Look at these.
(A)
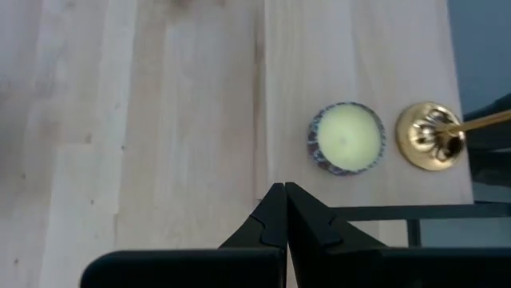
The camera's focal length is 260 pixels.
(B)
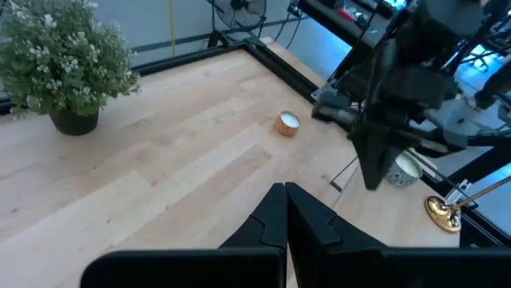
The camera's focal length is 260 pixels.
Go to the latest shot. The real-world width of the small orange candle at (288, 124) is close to 2.4 inches.
